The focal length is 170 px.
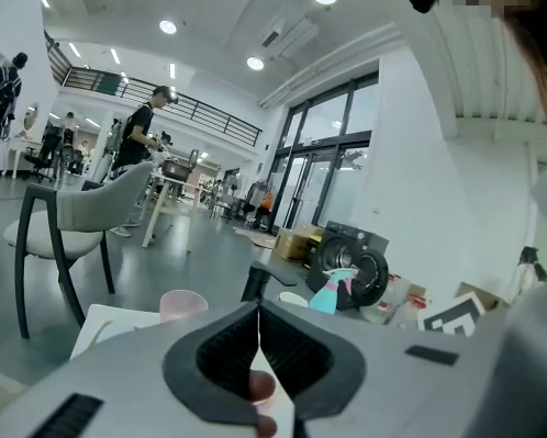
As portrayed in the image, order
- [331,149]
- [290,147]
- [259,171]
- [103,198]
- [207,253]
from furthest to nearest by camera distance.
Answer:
[259,171] → [290,147] → [331,149] → [207,253] → [103,198]

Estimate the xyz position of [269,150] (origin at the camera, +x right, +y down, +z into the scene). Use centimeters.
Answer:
(-10.2, -223.8, 521.7)

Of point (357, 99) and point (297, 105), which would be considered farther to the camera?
point (297, 105)

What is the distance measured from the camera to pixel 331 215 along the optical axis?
3.253m

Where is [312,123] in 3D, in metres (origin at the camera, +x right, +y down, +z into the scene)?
(1.141, -2.695, 4.302)

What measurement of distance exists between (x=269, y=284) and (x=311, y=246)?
122.9 cm

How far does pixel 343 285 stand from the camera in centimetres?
156.3

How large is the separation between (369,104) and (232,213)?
187.75 inches

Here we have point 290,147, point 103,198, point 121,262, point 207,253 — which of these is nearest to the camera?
point 103,198

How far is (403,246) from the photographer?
186.2cm

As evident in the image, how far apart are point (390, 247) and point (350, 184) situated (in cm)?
145.6

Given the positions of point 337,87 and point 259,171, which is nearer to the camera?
point 337,87

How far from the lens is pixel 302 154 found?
4.265m

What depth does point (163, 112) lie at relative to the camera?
4.033 m

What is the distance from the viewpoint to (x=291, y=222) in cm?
410.4

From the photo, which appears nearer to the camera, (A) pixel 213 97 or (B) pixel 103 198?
(B) pixel 103 198

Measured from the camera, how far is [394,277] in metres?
1.510

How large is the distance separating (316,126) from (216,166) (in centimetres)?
475.3

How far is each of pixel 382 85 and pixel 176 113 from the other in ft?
18.555

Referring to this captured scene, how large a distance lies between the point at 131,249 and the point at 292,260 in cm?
230.8

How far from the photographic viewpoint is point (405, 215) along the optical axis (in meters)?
1.910

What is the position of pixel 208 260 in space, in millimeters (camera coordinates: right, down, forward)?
(-718, 468, 1719)

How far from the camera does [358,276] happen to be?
134.5 cm
